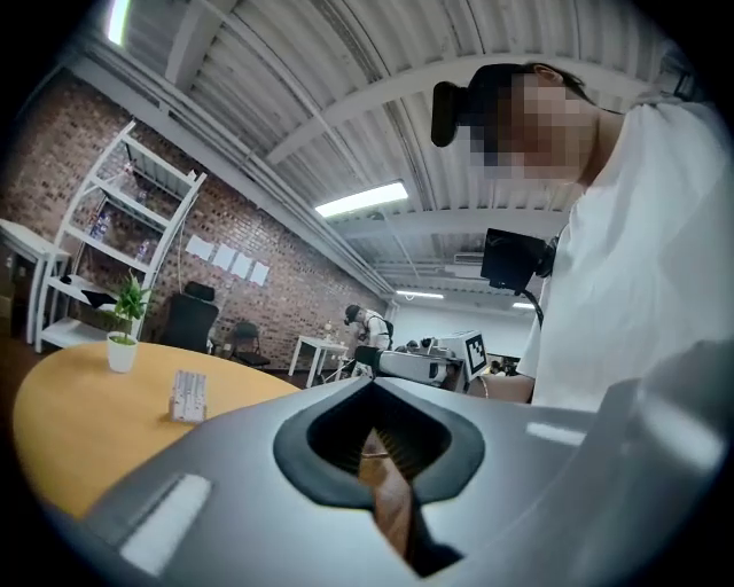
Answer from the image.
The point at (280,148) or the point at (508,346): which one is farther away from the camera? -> Probably the point at (508,346).
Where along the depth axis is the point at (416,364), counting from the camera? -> Around 0.20 m.
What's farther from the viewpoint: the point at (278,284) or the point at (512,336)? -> The point at (512,336) is further away.
